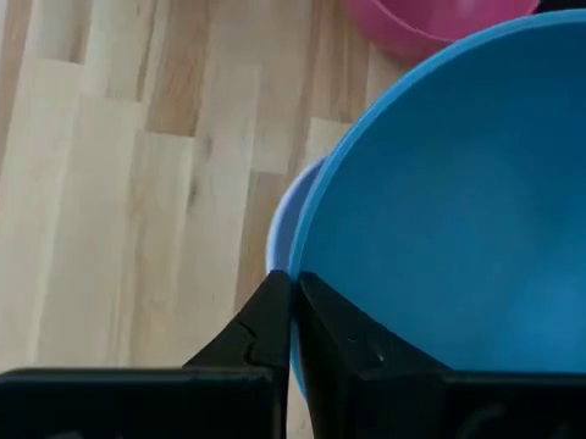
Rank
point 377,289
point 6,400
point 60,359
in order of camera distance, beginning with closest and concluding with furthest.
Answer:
point 6,400 < point 377,289 < point 60,359

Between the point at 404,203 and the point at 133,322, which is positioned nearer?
the point at 404,203

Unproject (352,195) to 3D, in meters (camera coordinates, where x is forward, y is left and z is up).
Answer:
(0.121, -0.017, 0.007)

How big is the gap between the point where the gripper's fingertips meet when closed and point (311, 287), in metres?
0.017

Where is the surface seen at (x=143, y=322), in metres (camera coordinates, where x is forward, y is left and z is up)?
(0.278, 0.109, -0.075)

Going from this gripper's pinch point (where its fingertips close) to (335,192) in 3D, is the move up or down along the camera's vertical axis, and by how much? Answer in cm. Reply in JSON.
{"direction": "up", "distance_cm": 2.8}

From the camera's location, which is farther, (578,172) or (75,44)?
(75,44)

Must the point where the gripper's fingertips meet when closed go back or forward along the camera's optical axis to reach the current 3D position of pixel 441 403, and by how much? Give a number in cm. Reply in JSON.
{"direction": "back", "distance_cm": 7.1}

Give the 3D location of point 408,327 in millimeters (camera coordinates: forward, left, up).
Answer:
(143, -40, -38)

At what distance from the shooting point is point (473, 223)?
14.0 cm

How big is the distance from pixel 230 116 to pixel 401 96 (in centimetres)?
21.9

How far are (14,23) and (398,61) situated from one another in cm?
30.5

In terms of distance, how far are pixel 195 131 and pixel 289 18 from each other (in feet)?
0.405

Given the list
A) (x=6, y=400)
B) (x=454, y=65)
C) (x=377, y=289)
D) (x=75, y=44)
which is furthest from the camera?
(x=75, y=44)

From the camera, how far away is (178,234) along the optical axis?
0.951ft

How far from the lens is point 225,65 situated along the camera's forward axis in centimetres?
31.0

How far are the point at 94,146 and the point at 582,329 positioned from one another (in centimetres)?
30.1

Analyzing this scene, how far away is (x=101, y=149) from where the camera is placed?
0.284 metres

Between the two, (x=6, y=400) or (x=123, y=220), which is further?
(x=123, y=220)

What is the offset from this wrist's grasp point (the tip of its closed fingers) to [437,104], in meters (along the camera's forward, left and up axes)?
(0.007, -0.040, 0.053)

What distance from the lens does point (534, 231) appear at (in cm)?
14.5

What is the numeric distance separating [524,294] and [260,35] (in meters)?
0.268

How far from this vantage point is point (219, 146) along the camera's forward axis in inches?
11.92

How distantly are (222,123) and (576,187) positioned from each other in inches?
9.13

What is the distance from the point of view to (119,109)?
290 millimetres

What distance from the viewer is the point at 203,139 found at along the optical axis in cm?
30.1

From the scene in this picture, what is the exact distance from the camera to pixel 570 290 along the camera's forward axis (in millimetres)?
150
